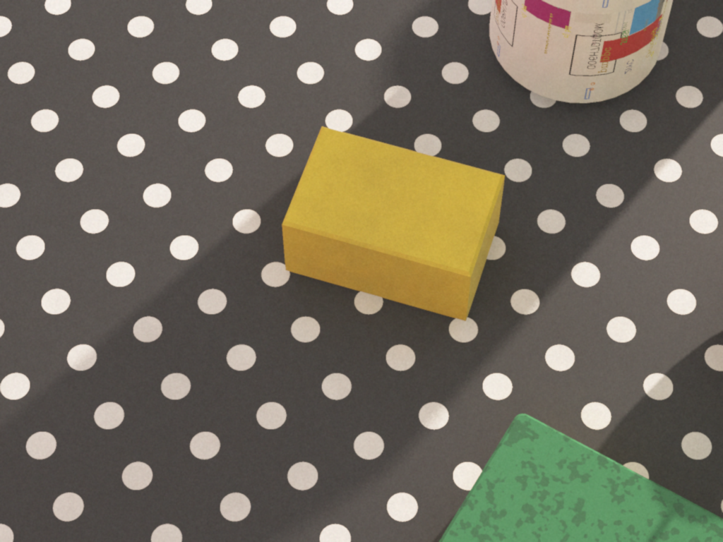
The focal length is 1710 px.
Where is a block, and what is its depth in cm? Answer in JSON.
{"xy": [392, 222], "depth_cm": 57.6}
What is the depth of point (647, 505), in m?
0.532
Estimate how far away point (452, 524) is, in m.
0.529
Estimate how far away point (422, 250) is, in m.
0.570
